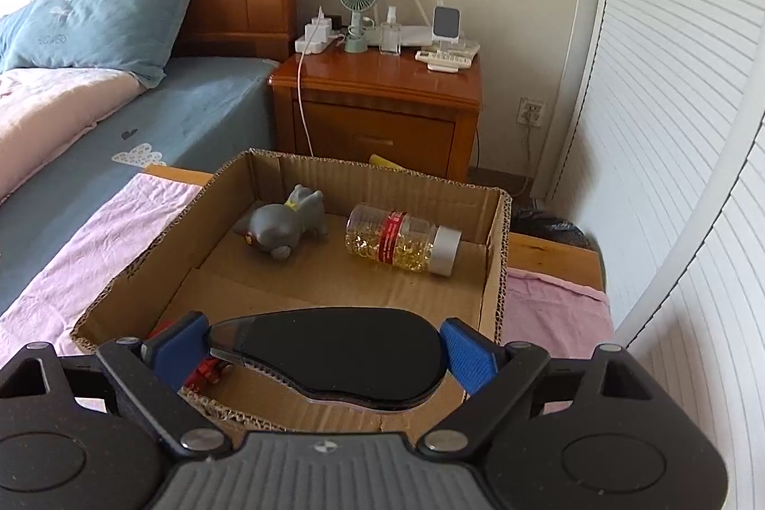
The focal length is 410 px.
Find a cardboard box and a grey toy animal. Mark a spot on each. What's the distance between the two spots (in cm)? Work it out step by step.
Cardboard box: pixel (199, 265), depth ≈ 36.0 cm
Grey toy animal: pixel (273, 228), depth ≈ 33.1 cm
Gap across the image ≈ 7.9 cm
Depth gap = 36.0 − 33.1 = 2.9 cm
Total distance = √(gap across the image² + depth gap²) = √(7.9² + 2.9²) = 8.4 cm
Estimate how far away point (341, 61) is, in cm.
95.5
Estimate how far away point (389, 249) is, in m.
0.325
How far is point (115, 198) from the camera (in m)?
0.465
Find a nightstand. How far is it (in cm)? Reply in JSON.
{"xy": [368, 103], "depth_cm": 87.2}
